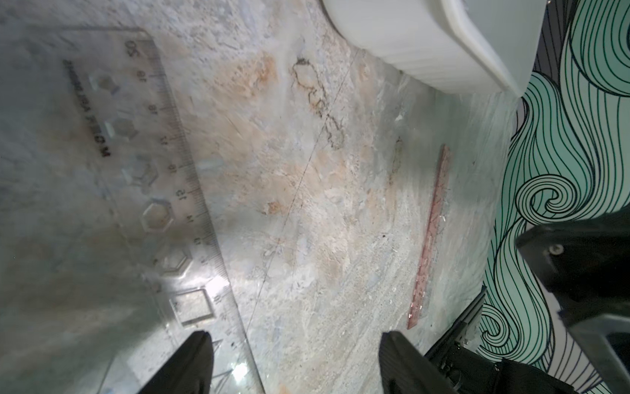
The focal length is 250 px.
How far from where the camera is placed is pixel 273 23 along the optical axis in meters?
0.117

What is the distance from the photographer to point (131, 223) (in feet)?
0.281

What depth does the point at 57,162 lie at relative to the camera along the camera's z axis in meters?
0.069

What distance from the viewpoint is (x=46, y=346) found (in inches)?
2.86

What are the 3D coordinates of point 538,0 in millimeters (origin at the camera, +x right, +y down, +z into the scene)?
(186, -154, 228)

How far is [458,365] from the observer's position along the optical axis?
0.434 metres

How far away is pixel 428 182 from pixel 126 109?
28.0cm

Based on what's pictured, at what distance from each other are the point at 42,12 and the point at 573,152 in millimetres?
826

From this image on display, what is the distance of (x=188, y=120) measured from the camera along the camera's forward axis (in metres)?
0.095

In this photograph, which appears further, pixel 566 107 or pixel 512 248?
pixel 512 248

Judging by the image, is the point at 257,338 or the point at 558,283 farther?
the point at 558,283

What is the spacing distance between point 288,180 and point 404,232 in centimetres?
16.6

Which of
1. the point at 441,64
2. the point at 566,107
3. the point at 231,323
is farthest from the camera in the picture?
the point at 566,107

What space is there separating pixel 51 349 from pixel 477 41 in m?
0.202

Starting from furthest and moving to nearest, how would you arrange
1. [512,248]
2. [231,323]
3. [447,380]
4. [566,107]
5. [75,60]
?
[512,248], [566,107], [447,380], [231,323], [75,60]

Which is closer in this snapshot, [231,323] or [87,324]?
[87,324]

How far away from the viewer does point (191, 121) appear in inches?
3.78

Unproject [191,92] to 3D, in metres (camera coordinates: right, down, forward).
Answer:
(-0.048, -0.038, 0.095)

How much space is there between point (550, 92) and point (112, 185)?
0.825 metres

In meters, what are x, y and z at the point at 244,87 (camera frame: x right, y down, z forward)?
(-0.032, -0.046, 0.111)

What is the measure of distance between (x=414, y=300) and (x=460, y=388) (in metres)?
0.230

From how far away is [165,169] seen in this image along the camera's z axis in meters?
0.091

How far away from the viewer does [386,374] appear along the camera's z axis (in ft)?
0.301
